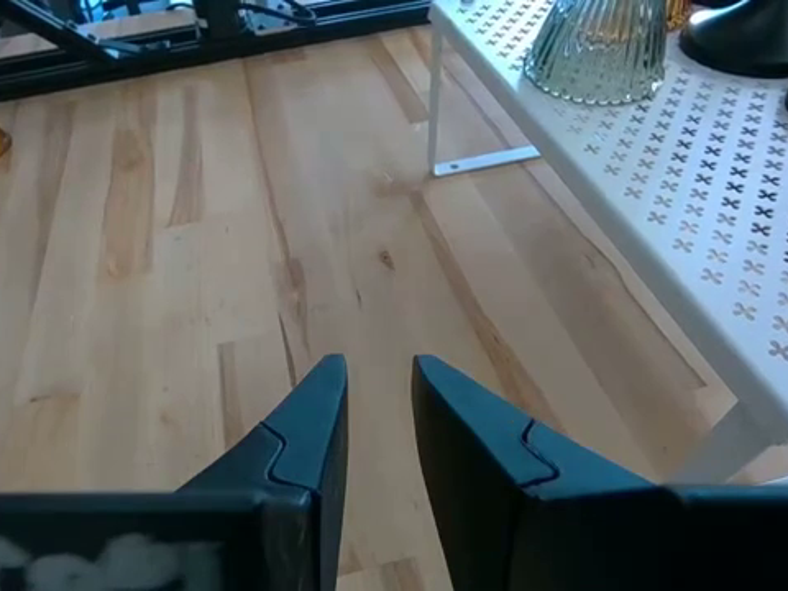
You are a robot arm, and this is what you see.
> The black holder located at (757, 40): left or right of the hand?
Right
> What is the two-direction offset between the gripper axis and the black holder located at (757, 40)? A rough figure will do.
Right 20 cm; up 8 cm
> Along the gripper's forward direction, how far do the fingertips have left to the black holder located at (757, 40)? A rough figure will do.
20 cm
